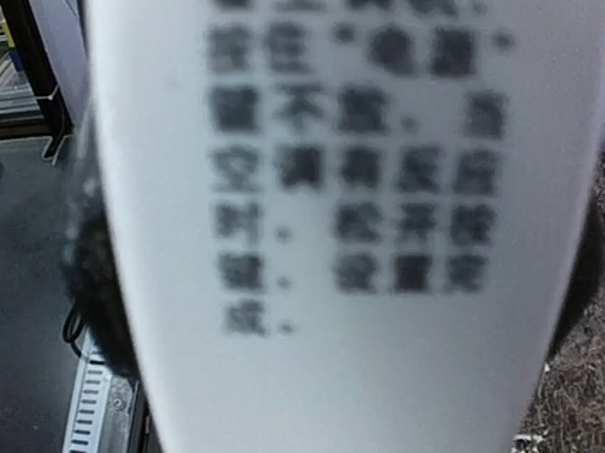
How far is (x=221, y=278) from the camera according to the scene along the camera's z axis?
4.6 centimetres

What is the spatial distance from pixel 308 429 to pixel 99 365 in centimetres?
47.0

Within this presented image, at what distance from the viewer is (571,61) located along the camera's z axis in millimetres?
38

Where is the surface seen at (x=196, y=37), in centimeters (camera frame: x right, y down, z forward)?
(-0.8, -1.4, 3.5)

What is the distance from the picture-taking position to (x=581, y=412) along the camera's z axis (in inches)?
16.07

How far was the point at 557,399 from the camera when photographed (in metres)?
0.419

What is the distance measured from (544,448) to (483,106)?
46.5cm

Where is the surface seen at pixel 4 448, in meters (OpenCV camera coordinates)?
(-0.304, 0.223, 0.395)

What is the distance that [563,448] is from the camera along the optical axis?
38.6cm

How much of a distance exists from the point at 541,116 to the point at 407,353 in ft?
0.089

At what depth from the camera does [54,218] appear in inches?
23.23

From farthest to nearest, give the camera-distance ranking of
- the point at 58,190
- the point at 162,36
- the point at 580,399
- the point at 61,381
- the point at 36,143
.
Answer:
the point at 36,143 → the point at 58,190 → the point at 61,381 → the point at 580,399 → the point at 162,36

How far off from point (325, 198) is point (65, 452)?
1.554ft

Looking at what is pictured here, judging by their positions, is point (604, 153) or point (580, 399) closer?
point (580, 399)

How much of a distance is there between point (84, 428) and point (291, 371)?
456mm

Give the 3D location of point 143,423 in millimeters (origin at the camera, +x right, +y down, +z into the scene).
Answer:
(-152, 187, 419)

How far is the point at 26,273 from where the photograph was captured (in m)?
0.533

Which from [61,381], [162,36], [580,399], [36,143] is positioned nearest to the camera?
[162,36]

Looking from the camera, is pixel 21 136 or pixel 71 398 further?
pixel 21 136

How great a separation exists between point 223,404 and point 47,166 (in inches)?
28.38

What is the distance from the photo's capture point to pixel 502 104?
0.039 m

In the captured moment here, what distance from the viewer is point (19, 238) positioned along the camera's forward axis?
57.0 centimetres

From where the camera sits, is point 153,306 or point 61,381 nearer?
point 153,306
